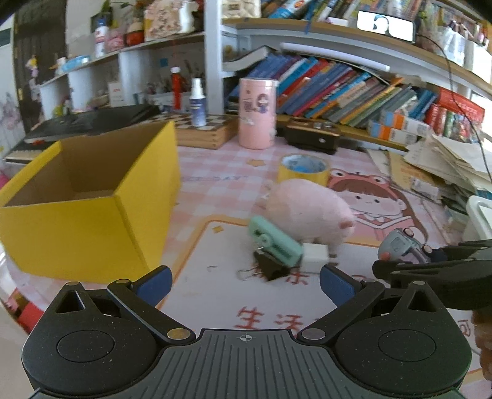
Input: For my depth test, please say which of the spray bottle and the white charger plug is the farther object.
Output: That would be the spray bottle.
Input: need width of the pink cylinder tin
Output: Somewhere near 0.084m.
